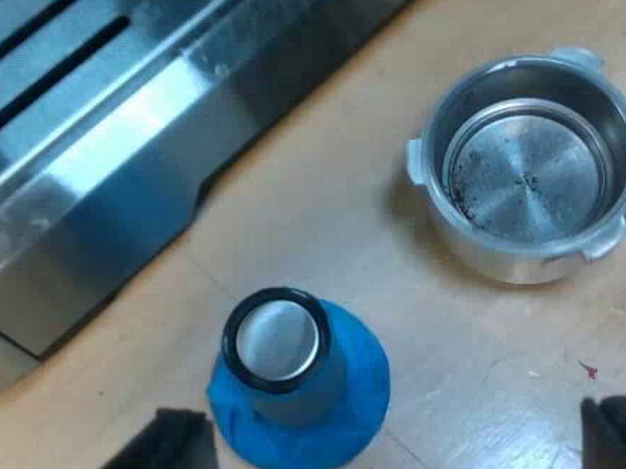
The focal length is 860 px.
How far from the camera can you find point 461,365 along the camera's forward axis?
255 millimetres

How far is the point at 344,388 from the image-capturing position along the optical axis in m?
0.231

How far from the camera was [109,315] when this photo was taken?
0.269 meters

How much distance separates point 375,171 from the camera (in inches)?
10.95

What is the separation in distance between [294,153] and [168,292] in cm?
6.0

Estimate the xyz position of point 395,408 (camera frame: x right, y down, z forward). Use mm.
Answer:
(24, 51, 252)

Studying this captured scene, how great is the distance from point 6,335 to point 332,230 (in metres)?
0.098

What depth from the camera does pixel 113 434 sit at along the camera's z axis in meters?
0.256

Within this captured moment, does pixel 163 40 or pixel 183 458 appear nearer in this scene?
pixel 183 458

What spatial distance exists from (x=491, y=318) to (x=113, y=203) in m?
0.114

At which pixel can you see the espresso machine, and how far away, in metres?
[70,97], 0.230 metres

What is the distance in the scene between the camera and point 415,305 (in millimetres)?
262

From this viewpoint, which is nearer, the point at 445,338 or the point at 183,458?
the point at 183,458

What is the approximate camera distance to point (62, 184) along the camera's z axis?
224 millimetres

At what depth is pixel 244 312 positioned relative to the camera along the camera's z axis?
0.192 metres

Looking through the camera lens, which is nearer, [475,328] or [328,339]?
[328,339]

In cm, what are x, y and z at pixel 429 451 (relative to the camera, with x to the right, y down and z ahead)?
(3.4, 6.3, 24.7)

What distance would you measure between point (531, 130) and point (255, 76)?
0.082 metres
